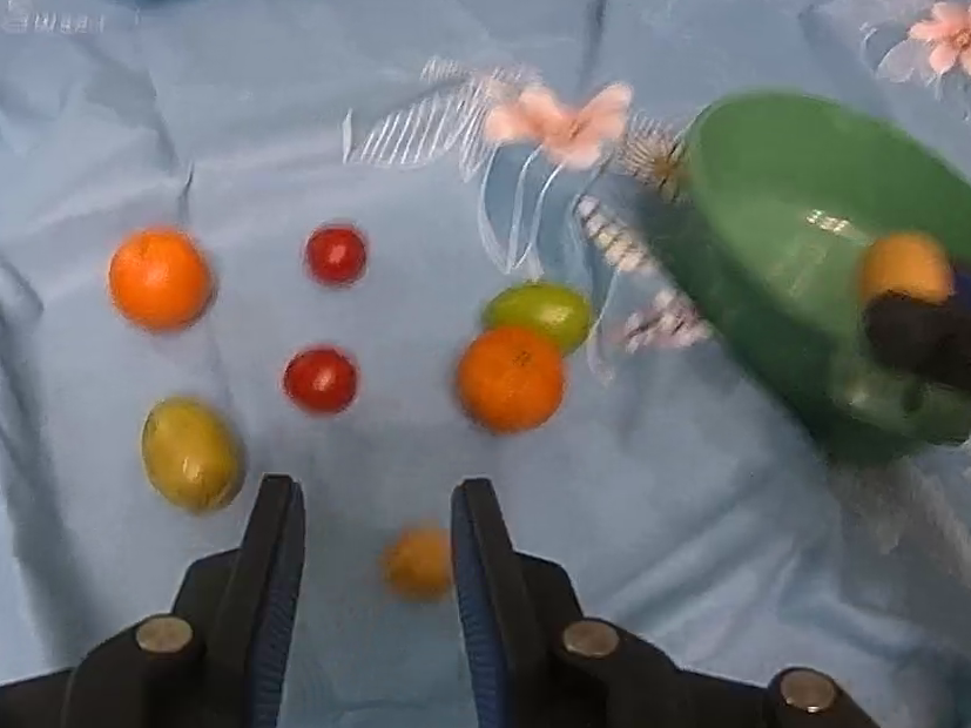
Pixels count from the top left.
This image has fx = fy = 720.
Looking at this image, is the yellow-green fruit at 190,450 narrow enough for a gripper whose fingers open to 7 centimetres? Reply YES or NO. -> YES
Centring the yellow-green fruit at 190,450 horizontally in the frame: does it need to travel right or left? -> right
